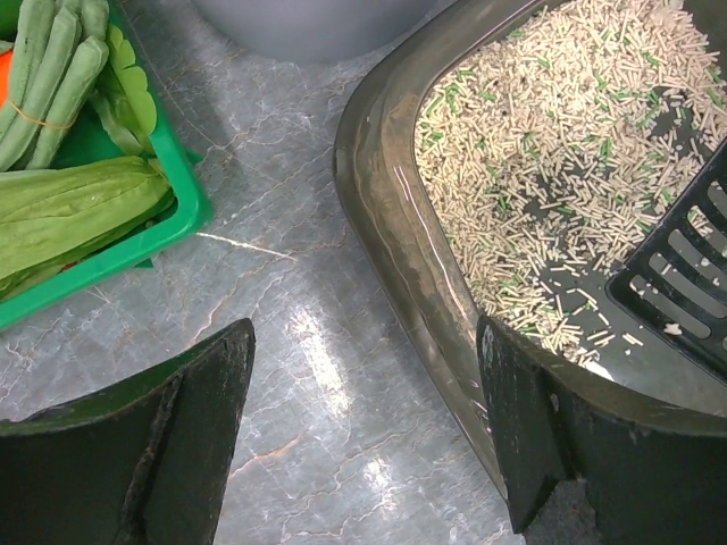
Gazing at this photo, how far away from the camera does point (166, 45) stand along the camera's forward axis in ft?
0.945

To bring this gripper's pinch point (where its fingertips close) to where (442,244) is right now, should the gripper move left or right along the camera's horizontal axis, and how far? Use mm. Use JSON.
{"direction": "right", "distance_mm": 31}

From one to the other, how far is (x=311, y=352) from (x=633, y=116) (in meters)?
0.250

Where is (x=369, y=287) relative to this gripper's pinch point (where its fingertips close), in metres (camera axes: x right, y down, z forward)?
(0.002, -0.010, 0.138)

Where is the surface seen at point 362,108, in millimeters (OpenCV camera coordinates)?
(-4, -78, 211)

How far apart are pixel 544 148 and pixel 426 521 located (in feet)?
0.821

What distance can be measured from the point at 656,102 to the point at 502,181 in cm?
10.6

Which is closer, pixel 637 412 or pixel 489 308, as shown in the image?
pixel 637 412

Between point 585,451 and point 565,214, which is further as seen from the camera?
point 565,214

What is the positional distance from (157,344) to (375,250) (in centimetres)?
17.0

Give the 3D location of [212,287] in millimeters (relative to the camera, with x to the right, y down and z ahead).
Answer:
(-103, 9, 290)

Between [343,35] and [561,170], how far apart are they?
153mm

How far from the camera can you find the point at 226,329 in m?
0.133

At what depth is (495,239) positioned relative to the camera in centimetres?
27.6

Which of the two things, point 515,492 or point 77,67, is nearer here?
point 515,492

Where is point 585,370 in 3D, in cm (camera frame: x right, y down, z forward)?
(4.8, 2.2, 9.9)

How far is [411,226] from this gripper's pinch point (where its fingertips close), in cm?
5.6

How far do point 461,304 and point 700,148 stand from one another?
203 mm

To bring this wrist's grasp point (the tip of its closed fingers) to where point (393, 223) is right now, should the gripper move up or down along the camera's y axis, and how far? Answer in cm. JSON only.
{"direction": "up", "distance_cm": 4.2}

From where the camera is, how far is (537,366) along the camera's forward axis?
0.329 ft

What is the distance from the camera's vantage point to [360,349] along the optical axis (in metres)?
0.288

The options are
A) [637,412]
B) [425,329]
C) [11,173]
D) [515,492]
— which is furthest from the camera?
[11,173]

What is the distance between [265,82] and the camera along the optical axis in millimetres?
286

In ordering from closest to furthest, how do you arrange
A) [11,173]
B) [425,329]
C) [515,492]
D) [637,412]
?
1. [637,412]
2. [515,492]
3. [425,329]
4. [11,173]

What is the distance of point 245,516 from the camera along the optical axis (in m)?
0.293

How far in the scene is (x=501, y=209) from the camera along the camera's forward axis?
276 millimetres

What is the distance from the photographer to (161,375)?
9.6cm
